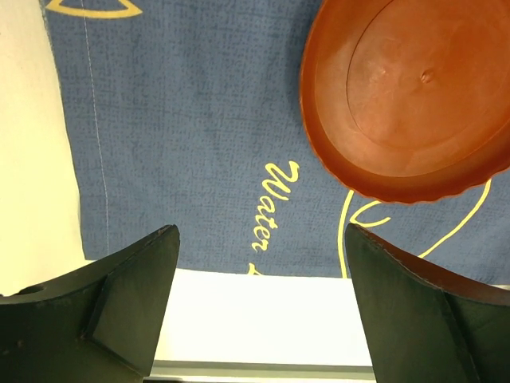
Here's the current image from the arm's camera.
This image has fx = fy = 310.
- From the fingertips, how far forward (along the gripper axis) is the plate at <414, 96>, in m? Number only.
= 0.101
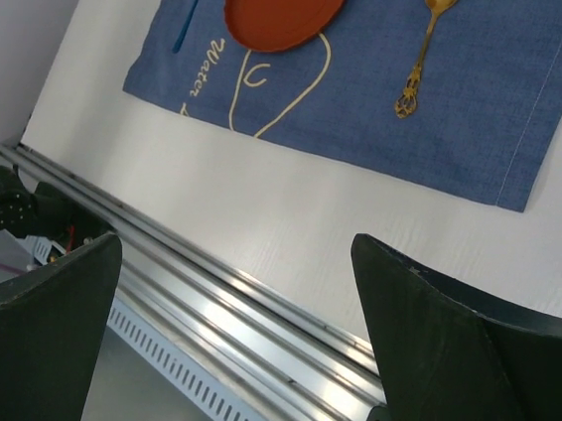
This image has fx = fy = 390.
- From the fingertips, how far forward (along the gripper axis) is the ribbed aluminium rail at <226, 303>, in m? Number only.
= 0.102
